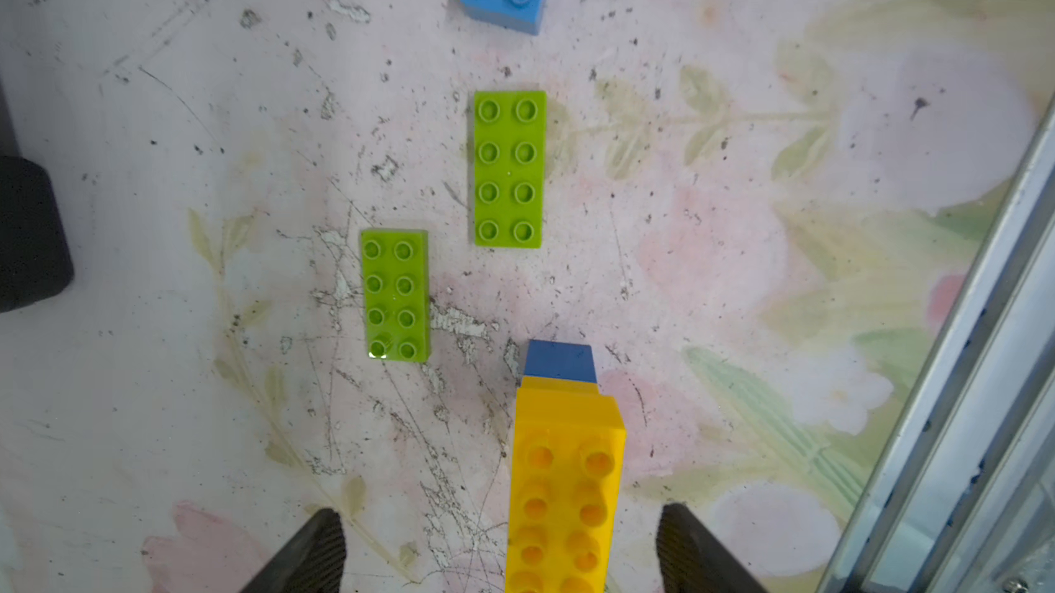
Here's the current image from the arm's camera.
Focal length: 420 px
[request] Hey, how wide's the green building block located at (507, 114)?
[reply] 3.1cm
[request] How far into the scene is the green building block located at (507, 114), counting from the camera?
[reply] 18.2cm
